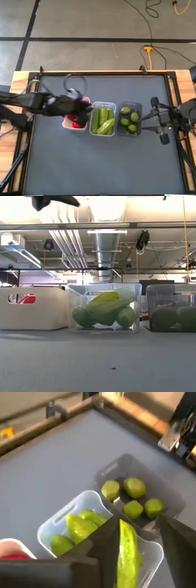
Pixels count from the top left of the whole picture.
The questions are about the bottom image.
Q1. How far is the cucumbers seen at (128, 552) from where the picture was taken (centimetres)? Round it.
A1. It's roughly 30 centimetres from the lens.

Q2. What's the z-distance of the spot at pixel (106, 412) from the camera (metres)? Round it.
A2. The camera is 0.65 metres from the spot at pixel (106, 412).

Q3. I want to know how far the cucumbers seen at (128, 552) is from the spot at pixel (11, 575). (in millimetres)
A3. It's about 288 millimetres.

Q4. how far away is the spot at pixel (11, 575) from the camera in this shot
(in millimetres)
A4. 39 millimetres from the camera.

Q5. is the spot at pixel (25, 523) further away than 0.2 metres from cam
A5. yes

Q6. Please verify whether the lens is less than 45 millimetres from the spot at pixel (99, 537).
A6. no

